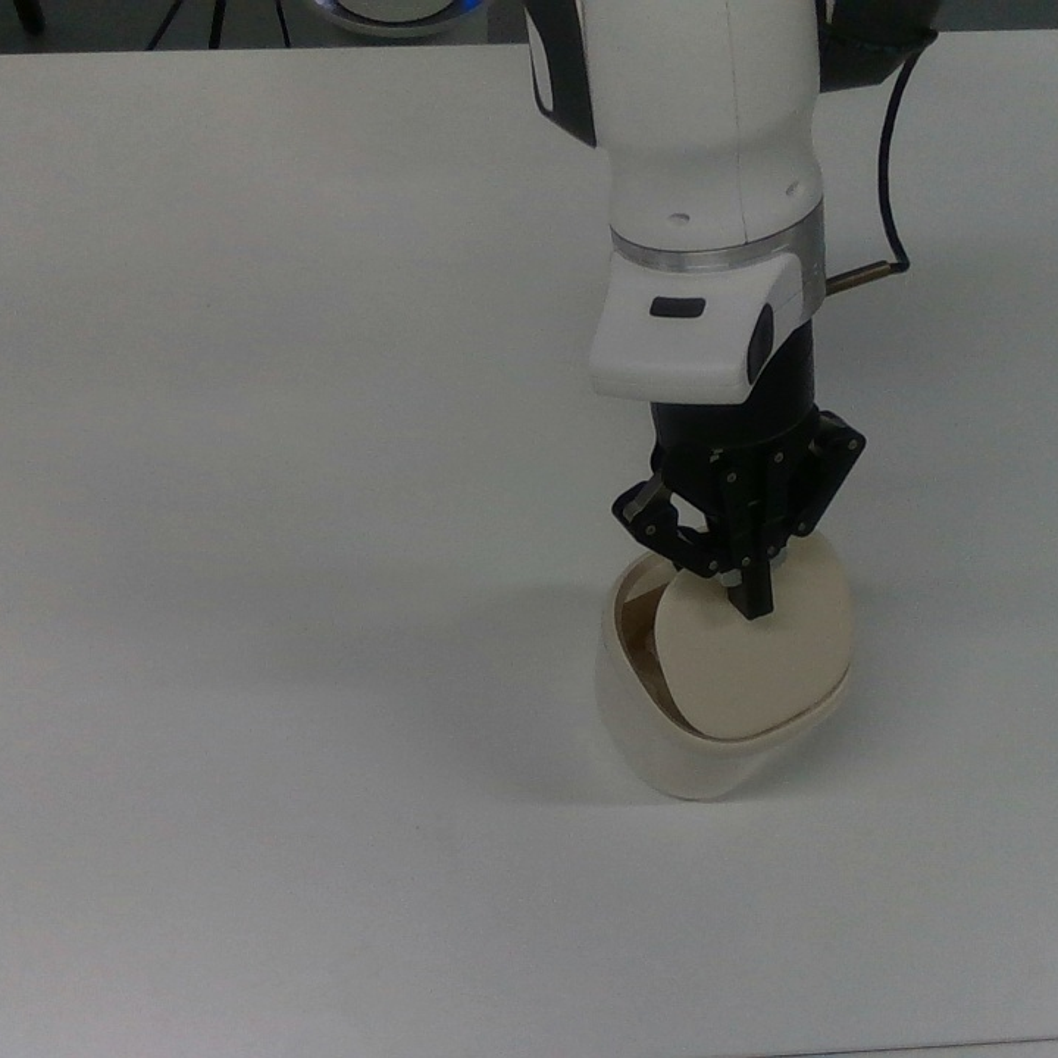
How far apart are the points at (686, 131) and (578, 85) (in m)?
0.073
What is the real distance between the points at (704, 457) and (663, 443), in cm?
2.0
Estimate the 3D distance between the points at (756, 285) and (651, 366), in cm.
5.2
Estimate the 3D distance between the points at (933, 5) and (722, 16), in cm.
15.7
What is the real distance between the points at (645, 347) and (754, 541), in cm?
18.1
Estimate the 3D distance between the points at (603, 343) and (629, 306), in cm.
2.0
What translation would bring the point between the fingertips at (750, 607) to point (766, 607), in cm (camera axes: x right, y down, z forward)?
0.6, -0.1, -1.2
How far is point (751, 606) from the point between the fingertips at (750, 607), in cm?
1.6
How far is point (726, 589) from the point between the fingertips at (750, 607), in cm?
2.4
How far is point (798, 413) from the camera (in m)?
0.576
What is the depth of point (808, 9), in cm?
47.5
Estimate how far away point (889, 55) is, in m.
0.567
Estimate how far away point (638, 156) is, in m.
0.500
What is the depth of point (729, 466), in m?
0.605
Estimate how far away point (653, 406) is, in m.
0.595
